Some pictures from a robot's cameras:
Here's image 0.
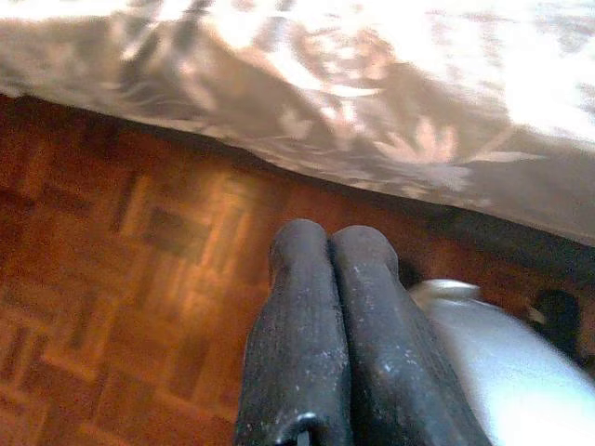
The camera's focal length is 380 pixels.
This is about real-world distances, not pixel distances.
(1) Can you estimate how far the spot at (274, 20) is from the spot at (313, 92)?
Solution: ~52 mm
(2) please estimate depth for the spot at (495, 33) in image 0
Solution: ~215 mm
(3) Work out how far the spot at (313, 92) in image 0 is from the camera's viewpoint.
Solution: ~258 mm
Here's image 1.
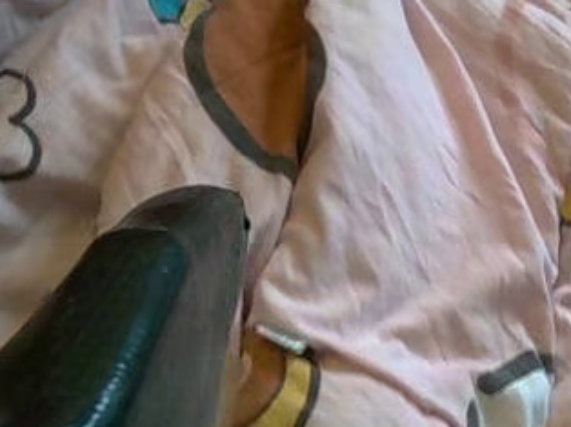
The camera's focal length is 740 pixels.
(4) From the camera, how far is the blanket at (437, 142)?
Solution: ~355 mm
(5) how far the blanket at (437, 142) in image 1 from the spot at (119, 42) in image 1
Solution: ~176 mm
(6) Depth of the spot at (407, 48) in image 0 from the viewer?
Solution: ~229 mm
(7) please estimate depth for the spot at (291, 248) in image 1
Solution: ~306 mm
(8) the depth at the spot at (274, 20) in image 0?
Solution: ~247 mm
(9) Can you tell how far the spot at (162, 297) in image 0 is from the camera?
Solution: ~762 mm
